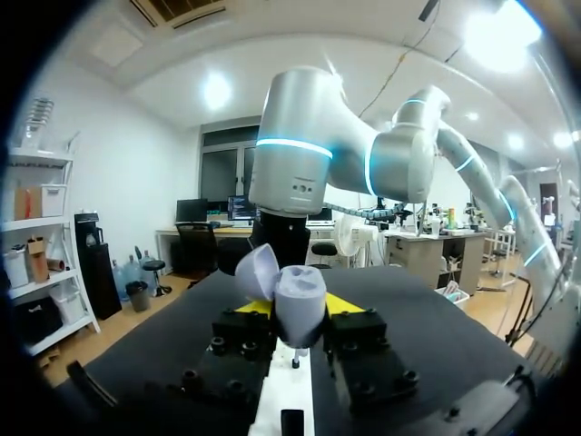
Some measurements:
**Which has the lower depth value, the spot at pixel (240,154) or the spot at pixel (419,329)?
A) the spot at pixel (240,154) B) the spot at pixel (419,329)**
B

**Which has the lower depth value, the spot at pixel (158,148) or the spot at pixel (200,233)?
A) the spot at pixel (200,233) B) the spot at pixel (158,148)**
A

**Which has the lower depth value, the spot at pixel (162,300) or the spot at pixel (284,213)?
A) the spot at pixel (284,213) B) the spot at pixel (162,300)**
A

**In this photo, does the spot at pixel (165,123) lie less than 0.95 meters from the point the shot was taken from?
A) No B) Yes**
A

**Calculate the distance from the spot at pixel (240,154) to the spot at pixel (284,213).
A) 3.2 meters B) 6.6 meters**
A

